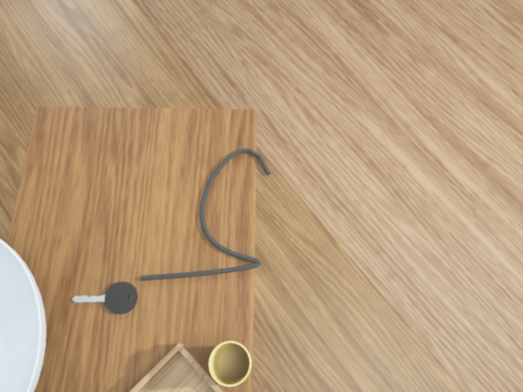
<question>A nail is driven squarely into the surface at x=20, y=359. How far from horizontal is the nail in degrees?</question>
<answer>59°.</answer>
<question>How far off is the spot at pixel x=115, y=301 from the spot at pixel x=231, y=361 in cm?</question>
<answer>11.4 cm.</answer>
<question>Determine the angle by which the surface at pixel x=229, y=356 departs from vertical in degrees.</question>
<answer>90°.</answer>
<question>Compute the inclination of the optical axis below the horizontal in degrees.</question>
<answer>69°.</answer>
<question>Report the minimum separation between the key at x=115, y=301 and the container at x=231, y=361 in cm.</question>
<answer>8.6 cm.</answer>
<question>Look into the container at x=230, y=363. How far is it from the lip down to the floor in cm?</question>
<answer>4.9 cm.</answer>
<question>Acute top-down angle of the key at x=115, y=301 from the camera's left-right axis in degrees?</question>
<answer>11°.</answer>
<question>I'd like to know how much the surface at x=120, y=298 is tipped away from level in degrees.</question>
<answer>0°.</answer>
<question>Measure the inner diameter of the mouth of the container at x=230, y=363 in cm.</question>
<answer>2.9 cm.</answer>
